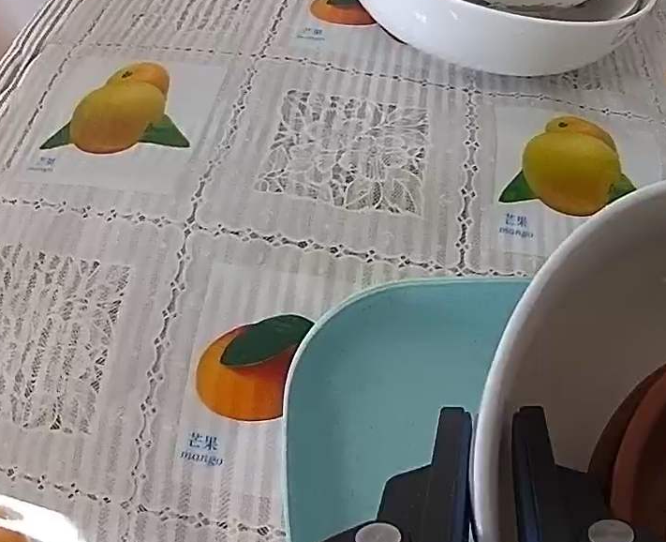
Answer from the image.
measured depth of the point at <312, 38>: 13 inches
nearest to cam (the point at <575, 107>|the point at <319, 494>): The point at <319, 494>
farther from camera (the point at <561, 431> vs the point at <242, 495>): The point at <242, 495>
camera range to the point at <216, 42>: 12 inches
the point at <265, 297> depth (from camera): 9 inches
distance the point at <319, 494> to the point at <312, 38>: 10 inches
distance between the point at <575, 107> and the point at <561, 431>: 10 inches
